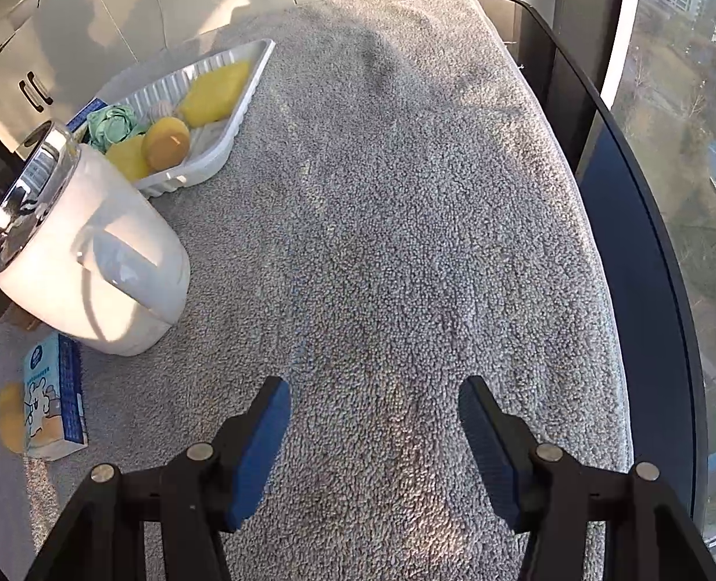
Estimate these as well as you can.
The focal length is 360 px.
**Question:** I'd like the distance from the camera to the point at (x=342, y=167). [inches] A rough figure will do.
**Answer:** 8 inches.

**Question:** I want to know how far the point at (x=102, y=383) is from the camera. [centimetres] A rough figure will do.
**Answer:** 17 centimetres.

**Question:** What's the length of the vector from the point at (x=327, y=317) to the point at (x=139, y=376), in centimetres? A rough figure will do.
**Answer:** 12 centimetres.

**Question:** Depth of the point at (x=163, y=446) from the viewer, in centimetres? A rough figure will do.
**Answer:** 15 centimetres.

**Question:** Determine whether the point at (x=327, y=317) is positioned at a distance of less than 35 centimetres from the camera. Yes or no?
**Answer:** Yes.

